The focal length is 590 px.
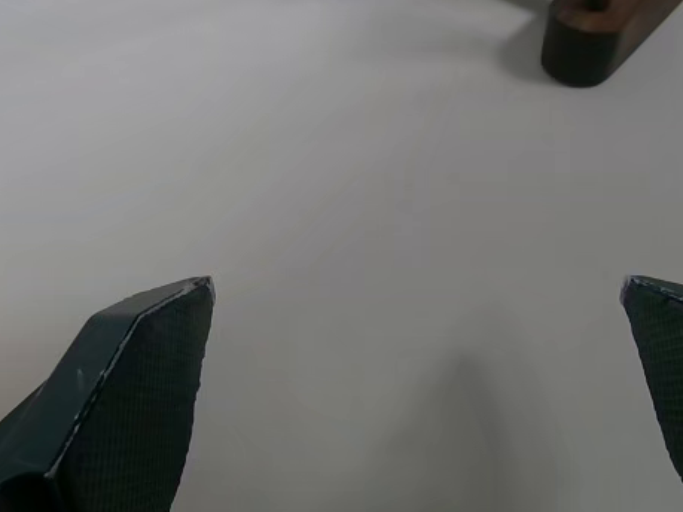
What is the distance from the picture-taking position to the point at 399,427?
12.2cm

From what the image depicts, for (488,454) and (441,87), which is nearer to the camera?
(488,454)

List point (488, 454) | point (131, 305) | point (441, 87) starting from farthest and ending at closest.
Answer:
point (441, 87) → point (488, 454) → point (131, 305)

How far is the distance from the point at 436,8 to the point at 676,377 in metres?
0.165

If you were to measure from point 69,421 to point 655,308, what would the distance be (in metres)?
0.082

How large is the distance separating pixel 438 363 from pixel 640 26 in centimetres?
12.7

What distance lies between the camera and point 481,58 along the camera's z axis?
7.47 inches

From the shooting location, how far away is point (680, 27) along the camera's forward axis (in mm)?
189

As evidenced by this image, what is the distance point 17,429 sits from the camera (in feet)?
0.203

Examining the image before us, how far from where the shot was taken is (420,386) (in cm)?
12.7

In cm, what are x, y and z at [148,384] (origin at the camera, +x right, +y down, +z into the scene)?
(-2.4, 1.6, 7.5)

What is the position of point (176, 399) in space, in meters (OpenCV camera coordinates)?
(-0.023, 0.020, 0.084)

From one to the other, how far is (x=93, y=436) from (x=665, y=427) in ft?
0.263

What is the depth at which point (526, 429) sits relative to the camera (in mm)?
118

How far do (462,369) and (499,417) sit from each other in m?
0.013

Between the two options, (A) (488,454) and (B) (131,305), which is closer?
(B) (131,305)

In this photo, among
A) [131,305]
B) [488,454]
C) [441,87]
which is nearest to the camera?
[131,305]

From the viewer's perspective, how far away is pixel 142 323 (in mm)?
75

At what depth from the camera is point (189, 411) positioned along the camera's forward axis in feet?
0.290

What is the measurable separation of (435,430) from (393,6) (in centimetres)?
15.7

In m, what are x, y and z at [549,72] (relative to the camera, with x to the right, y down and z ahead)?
(0.066, -0.058, 0.181)

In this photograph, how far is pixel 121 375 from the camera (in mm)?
69
